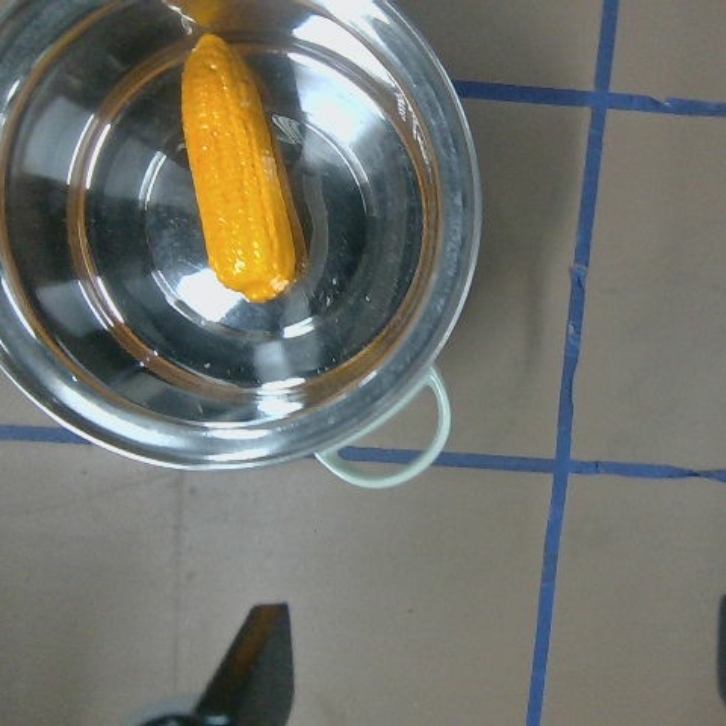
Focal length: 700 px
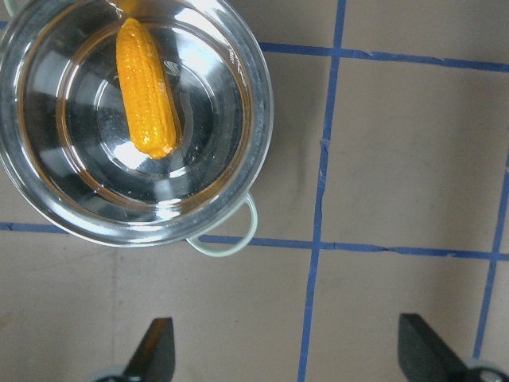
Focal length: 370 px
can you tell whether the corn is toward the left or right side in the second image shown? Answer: Left
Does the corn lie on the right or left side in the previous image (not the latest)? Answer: Left
